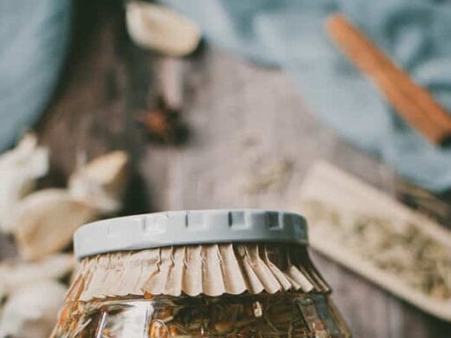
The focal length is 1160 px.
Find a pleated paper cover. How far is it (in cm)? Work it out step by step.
Position in the image: (198, 271)
Edges: (75, 278), (312, 267)
Size in the image = sqrt((312 - 75)^2 + (278 - 267)^2) = 237 px
Actual size ≈ 7.0 cm
Depth = focal length * actual size / size in the image = 1160 * 7.0 / 237 = 34.3 cm
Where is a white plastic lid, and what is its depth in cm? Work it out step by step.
Position in the image: (189, 229)
Edges: (75, 236), (305, 224)
Size in the image = sqrt((305 - 75)^2 + (236 - 224)^2) = 230 px
Actual size ≈ 6.8 cm
Depth = focal length * actual size / size in the image = 1160 * 6.8 / 230 = 34.3 cm
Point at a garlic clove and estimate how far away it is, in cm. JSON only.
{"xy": [14, 180], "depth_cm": 44.7}
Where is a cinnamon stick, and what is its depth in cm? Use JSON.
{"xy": [393, 82], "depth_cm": 45.6}
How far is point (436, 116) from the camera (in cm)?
45.4
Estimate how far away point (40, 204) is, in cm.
44.1
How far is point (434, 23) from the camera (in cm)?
45.7
